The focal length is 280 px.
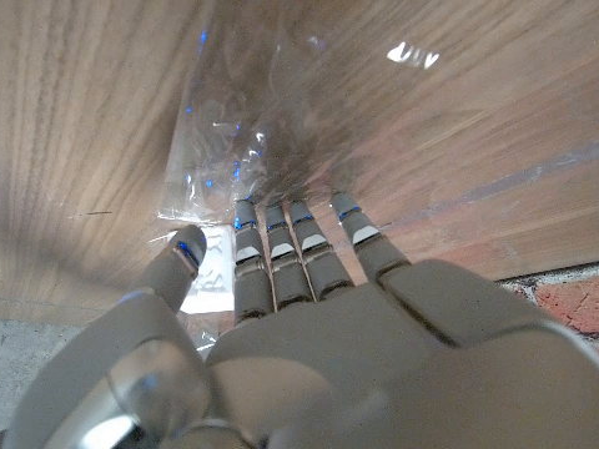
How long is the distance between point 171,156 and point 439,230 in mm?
162

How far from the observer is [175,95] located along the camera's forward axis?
3.53 inches

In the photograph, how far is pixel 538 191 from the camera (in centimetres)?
16.0

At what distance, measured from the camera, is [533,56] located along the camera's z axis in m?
0.099

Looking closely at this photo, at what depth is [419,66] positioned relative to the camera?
0.095 m

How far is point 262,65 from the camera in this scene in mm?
86

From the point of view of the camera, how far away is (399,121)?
0.112 metres

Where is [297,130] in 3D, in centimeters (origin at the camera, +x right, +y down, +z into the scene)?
(-0.2, -3.3, 10.9)

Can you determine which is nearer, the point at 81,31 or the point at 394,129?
the point at 81,31

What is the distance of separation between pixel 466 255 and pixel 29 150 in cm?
26.3

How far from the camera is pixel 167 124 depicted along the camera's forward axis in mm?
98

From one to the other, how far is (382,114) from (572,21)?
0.050 m

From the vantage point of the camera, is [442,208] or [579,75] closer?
[579,75]

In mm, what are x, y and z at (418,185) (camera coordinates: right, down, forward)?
(56, -17, 147)

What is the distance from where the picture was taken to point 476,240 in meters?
0.201

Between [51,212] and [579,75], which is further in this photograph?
[51,212]

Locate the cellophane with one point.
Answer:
(275, 137)

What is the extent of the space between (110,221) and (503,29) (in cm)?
18.0
